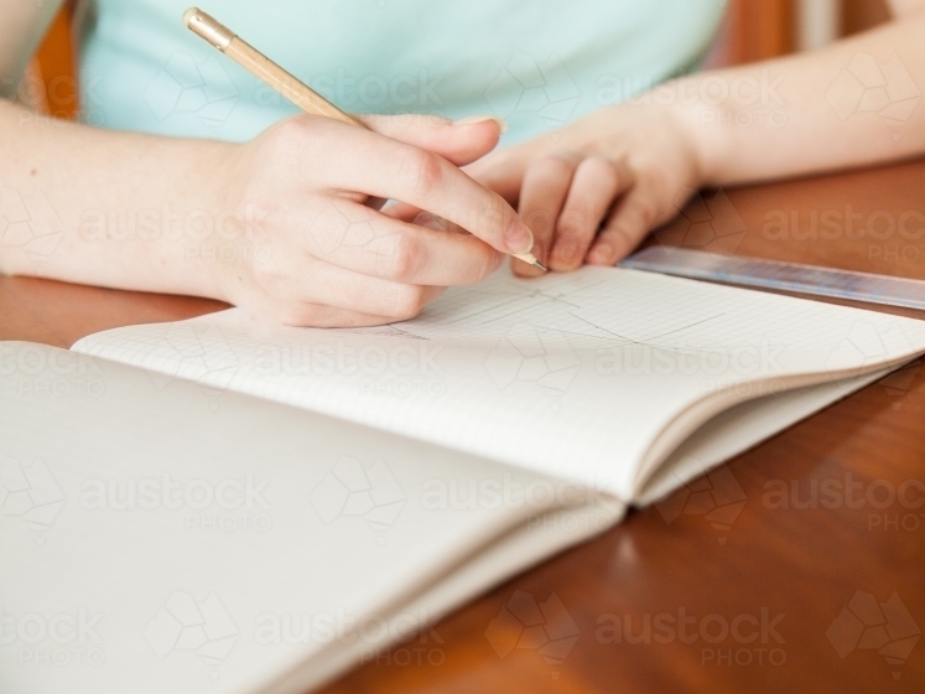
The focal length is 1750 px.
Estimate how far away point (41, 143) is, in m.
0.58
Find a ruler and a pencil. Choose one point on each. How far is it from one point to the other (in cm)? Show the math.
Ruler: pixel (838, 283), depth ≈ 53.6 cm
Pencil: pixel (282, 84), depth ≈ 52.4 cm
Offset across the image ≈ 17.8 cm
Depth offset = 53.6 - 52.4 = 1.2 cm
Straight-line distance = √(offset across the image² + depth offset²) = √(17.8² + 1.2²) = 17.8 cm
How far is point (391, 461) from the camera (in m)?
0.41
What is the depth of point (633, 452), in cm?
40.0
